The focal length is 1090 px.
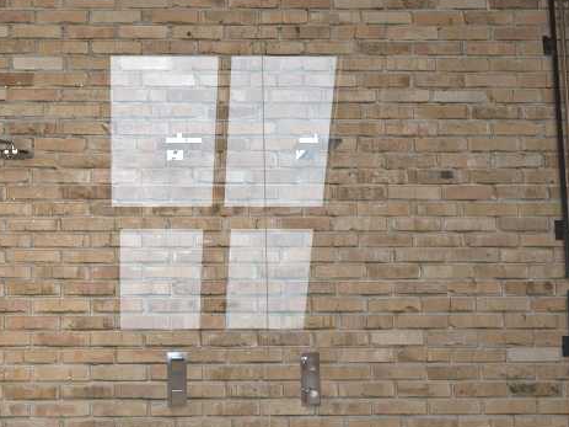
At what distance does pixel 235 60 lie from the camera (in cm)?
425

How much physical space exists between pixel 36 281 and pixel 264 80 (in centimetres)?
117

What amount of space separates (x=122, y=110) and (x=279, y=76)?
0.63 meters

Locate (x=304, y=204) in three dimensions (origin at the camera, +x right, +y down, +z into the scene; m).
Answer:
(0.07, -0.03, 4.21)

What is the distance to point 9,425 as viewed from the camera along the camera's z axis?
12.9 ft

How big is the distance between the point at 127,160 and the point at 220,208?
40 centimetres

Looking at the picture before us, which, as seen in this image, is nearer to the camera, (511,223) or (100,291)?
(100,291)

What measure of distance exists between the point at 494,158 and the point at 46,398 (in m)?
1.94

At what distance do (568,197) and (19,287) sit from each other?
2.13 m

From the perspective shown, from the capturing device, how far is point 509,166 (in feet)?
14.3

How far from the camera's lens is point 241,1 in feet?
14.0

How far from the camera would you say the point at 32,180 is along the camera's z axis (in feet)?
13.4

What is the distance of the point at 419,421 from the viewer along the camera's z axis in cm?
417

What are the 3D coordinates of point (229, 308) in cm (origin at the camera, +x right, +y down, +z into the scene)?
(-21, 36, 412)

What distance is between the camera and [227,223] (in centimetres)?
416

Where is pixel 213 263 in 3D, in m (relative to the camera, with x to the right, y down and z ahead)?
(-0.27, 0.19, 4.13)

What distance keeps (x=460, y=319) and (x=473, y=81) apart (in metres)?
0.93

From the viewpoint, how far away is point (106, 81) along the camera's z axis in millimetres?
4163

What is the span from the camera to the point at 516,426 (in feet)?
13.8

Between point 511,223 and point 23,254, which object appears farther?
point 511,223
